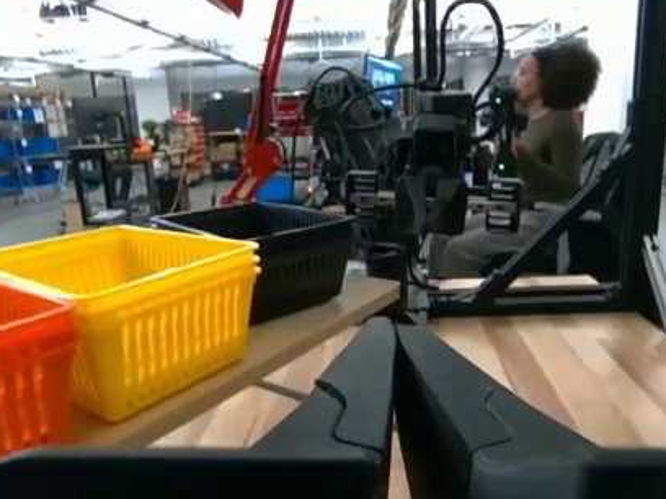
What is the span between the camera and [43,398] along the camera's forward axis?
0.213 meters

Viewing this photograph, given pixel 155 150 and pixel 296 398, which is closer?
pixel 296 398

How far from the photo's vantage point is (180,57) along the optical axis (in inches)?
181.83

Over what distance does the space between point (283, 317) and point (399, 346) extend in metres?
0.310

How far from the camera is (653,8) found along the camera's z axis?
642 mm

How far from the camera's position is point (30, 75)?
4563 millimetres

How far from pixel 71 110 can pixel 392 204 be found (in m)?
4.770

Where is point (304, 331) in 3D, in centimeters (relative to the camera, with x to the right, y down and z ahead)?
(-1.9, 5.7, 36.6)

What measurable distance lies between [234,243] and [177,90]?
4.813 meters

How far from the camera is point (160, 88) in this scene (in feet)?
15.537

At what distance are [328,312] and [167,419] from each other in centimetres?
16.0

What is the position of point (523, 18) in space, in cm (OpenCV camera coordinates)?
(155.5, -188.6, 425.2)

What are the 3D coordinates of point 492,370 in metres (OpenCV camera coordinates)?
(0.184, 0.140, 0.602)

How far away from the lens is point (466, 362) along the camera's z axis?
8.1cm

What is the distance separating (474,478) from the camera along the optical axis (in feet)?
0.191

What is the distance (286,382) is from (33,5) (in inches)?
192.37

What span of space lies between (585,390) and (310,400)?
22.02 inches

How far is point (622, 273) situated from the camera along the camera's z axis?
2.420ft

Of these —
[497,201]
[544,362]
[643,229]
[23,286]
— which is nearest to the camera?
[23,286]

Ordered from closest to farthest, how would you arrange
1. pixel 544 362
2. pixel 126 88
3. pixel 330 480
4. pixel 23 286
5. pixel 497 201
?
1. pixel 330 480
2. pixel 23 286
3. pixel 497 201
4. pixel 544 362
5. pixel 126 88

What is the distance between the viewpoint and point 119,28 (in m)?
4.493

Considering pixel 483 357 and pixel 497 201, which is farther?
pixel 483 357

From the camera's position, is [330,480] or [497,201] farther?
[497,201]
